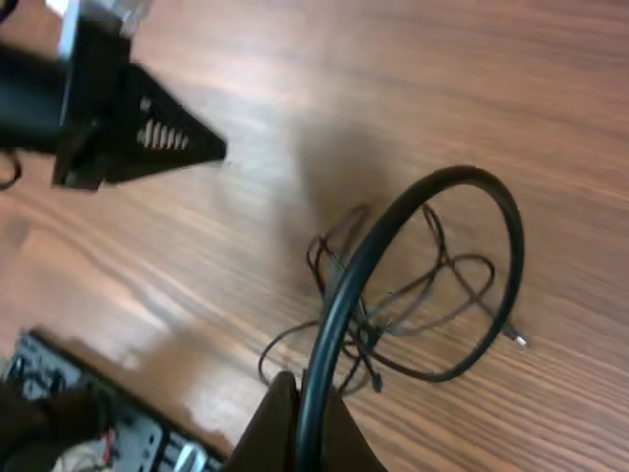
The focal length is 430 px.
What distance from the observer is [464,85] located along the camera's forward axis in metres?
0.379

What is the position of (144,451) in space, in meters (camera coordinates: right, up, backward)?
(-0.175, -0.222, -0.431)

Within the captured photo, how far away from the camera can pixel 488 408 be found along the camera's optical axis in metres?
0.357

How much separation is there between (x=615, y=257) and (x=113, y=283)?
500 millimetres

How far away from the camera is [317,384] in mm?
74

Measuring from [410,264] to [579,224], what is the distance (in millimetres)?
137

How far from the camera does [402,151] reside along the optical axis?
15.50 inches

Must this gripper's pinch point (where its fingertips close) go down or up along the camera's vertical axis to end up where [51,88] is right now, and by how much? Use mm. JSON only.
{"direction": "up", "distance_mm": 110}

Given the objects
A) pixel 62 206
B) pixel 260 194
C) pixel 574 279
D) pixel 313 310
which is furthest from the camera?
pixel 62 206

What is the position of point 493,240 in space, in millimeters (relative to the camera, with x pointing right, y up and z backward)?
(152, -4, -364)

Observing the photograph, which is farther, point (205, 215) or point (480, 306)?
point (205, 215)

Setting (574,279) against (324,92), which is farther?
(324,92)

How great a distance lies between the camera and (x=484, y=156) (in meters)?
0.370

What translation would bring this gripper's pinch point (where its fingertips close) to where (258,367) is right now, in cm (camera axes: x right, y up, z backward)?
(-5.4, -9.8, -33.3)

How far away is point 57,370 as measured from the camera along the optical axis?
480mm

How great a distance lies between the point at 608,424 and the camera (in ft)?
1.079

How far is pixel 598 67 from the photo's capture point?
0.346 m

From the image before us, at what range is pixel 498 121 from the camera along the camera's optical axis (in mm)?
368

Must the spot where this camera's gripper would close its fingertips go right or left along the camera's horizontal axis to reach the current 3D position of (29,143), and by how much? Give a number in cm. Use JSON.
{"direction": "left", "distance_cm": 14.9}

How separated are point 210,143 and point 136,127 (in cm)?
5.1

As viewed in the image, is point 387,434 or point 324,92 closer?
point 387,434

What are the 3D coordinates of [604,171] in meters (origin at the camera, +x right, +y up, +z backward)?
(0.230, 0.052, -0.340)

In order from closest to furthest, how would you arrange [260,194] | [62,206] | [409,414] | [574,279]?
[574,279] → [409,414] → [260,194] → [62,206]

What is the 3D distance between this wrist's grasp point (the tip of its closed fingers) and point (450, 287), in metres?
0.303

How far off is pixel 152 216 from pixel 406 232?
28.6cm

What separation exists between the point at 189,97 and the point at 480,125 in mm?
310

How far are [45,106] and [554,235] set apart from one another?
36.6 centimetres
